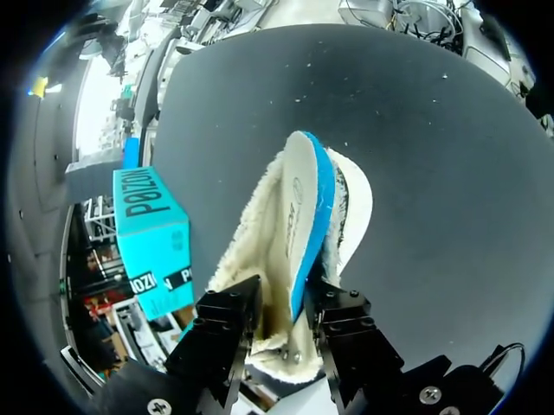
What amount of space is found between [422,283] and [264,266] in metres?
0.127

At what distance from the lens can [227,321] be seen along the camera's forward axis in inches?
2.77

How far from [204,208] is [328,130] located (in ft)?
0.759

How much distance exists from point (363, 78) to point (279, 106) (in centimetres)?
8.9

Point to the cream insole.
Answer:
[299,208]

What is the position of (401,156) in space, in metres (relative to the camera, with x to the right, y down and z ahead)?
(0.085, -0.041, 0.107)

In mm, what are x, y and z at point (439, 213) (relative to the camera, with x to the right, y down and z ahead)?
(112, 1, 95)

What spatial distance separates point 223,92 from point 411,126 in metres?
0.244

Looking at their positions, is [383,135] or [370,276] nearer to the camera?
[383,135]

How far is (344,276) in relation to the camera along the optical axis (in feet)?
0.497

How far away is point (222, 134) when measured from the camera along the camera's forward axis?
0.748 feet

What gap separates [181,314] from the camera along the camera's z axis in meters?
1.799

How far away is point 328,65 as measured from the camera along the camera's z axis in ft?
0.403

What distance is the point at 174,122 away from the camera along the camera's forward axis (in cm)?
35.0

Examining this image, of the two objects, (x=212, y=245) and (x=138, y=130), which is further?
(x=138, y=130)

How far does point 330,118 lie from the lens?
0.445 ft

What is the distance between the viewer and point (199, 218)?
11.94 inches

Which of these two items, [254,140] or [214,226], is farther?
[214,226]

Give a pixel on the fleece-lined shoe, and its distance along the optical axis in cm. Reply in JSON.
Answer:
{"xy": [252, 251], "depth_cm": 12.1}
